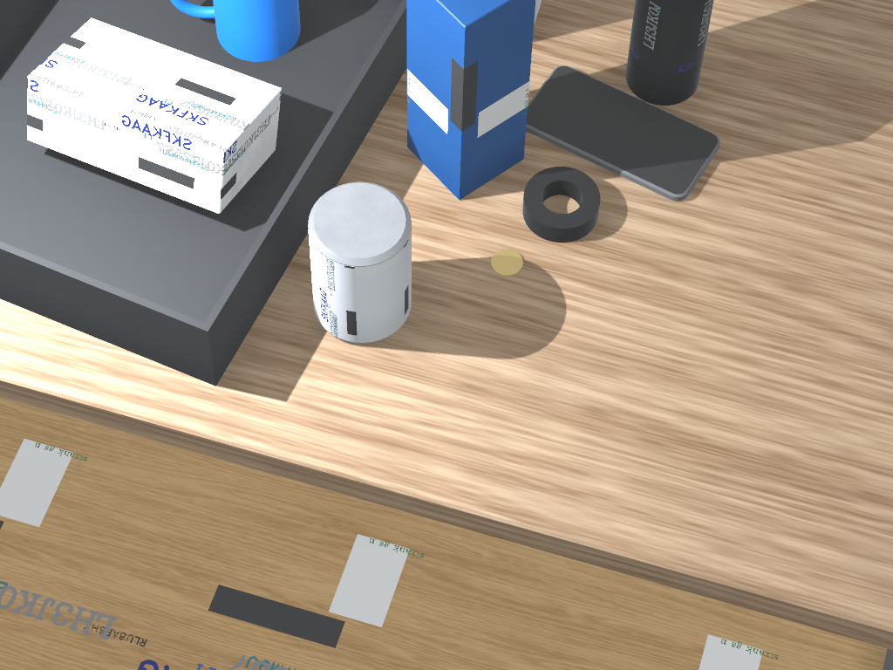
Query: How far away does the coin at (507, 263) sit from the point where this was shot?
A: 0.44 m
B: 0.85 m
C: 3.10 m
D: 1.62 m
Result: D
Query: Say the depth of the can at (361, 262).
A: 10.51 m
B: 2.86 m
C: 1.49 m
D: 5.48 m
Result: C
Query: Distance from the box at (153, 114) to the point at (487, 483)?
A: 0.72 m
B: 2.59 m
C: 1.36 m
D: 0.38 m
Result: D
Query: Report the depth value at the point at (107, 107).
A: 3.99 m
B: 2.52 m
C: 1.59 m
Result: C
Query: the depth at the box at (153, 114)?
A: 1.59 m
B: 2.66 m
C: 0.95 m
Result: A
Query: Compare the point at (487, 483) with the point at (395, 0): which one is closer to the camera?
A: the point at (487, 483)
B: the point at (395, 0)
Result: A
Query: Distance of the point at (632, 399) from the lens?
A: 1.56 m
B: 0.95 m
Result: A
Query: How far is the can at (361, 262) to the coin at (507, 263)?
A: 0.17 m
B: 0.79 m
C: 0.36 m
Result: A
